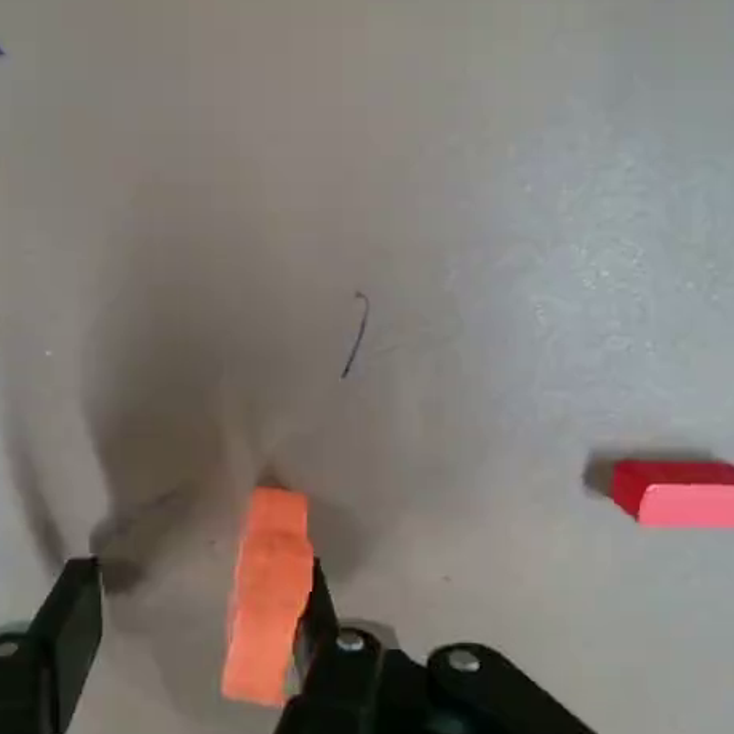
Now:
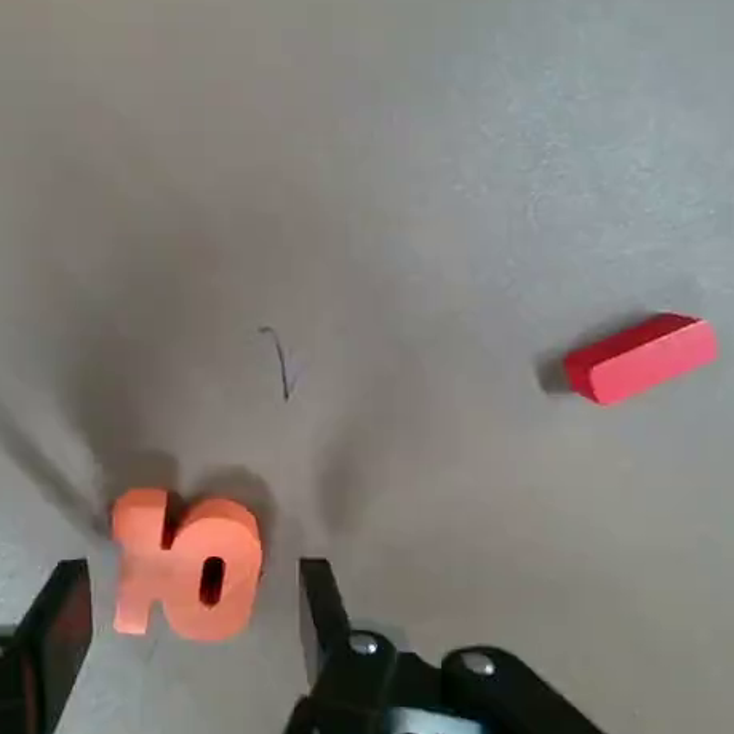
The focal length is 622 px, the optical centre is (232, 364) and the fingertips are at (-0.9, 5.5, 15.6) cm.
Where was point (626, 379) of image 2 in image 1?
[675, 508]
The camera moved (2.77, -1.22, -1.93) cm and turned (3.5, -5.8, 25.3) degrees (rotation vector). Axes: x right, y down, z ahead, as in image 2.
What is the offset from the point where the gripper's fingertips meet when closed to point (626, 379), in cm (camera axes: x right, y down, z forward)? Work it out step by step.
In image 1: (675, 508)
Lens distortion: small
Without the rotation = (675, 508) rotated by (-3.5, 5.8, -25.3) degrees = (810, 323)
Shift in x = 810 - 626 = 184 px
Pixels from centre = 810 - 232 = 578 px
Depth = (focal length * move right - pixels from centre * move ahead) / shift = (622 * 2.77 - 578 * (-1.93)) / 184 = (1722.94 - (-1115.54)) / 184 = 2838.48 / 184 = 15.4 cm
Right of the camera = (x - centre x) * depth / focal length = (626 - 232) * 15.4 / 622 = 9.8 cm
Down from the camera = (y - centre y) * depth / focal length = (379 - 364) * 15.4 / 622 = 0.4 cm
Offset = (right, down, depth) - fingertips = (9.8, 0.4, 15.4) - (-0.9, 5.5, 15.6) = (10.7, -5.1, -0.2) cm
If I closed now, would that point be between the fingertips? no
